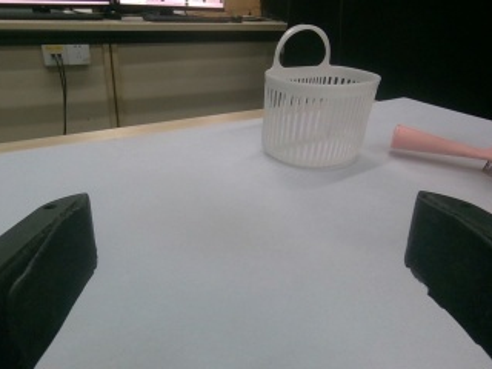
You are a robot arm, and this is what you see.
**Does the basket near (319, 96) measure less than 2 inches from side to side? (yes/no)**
no

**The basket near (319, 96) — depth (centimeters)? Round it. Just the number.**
33

